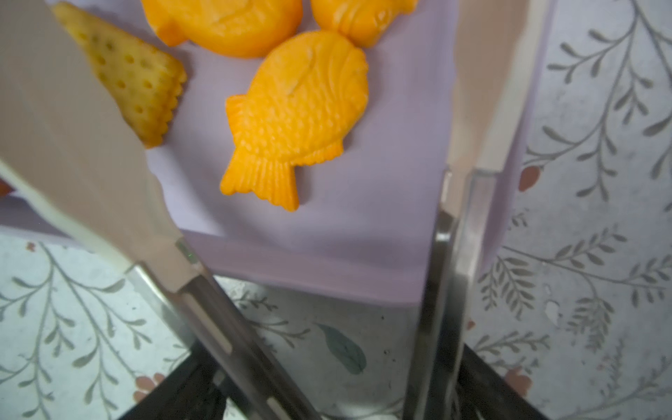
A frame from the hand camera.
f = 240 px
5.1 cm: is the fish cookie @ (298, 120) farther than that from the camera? Yes.
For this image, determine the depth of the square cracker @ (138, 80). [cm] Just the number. 8.2
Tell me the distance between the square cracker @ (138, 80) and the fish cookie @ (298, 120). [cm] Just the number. 5.9
